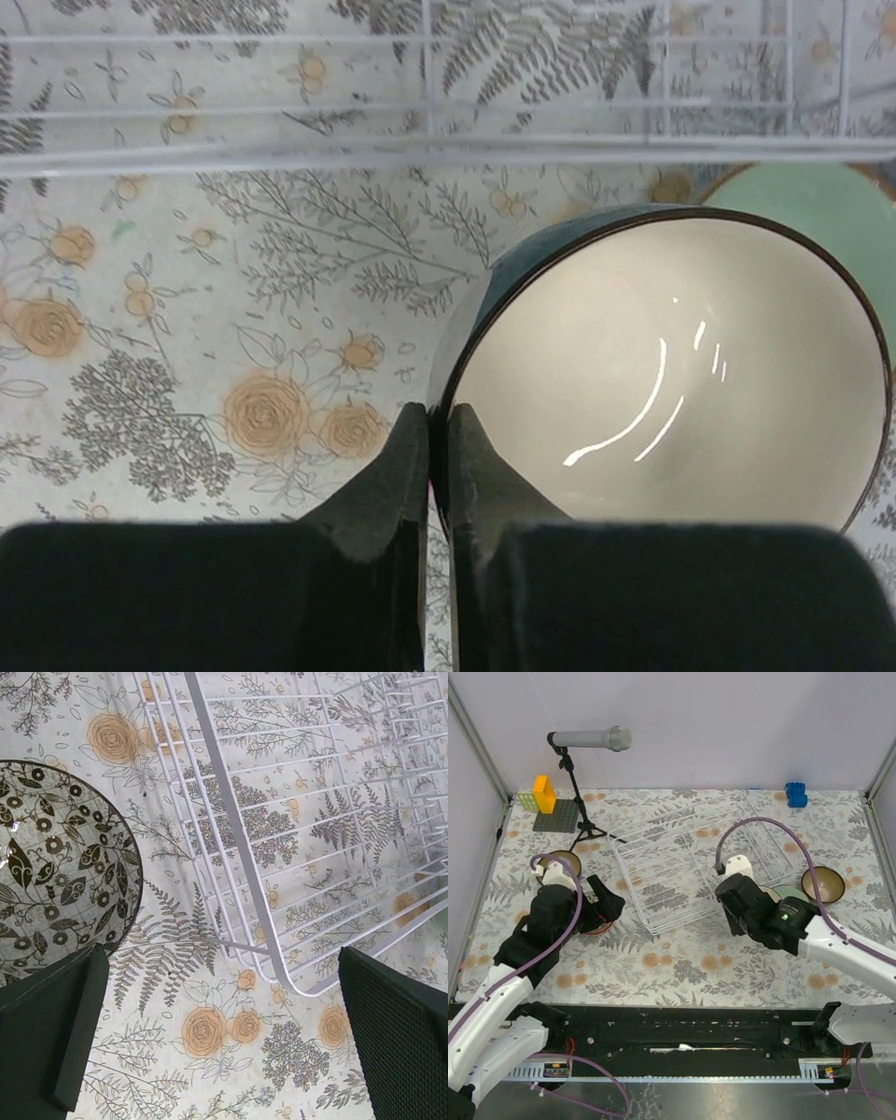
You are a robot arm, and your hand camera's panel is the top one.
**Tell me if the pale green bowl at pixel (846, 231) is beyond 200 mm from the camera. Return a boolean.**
true

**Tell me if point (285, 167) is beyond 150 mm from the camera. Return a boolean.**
true

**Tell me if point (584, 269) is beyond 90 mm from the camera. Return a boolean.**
true

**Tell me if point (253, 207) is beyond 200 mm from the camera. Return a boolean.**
true

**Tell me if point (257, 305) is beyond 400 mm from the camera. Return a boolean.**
false

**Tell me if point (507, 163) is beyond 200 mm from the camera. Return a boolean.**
true

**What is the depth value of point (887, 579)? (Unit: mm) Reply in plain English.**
339 mm or so.

